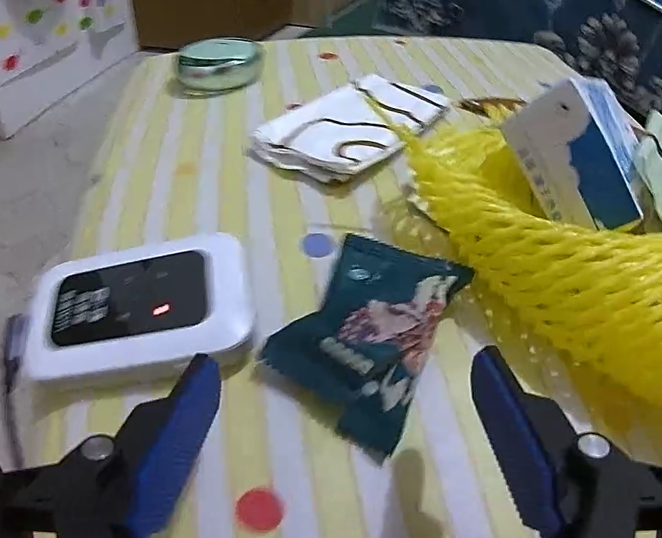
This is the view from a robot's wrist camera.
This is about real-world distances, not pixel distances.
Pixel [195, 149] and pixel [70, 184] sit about 85.2 centimetres from each other.
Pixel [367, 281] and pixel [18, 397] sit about 15.2 centimetres from each other.
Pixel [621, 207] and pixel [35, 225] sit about 102.2 centimetres from each other.
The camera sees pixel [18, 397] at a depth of 14.0 centimetres.
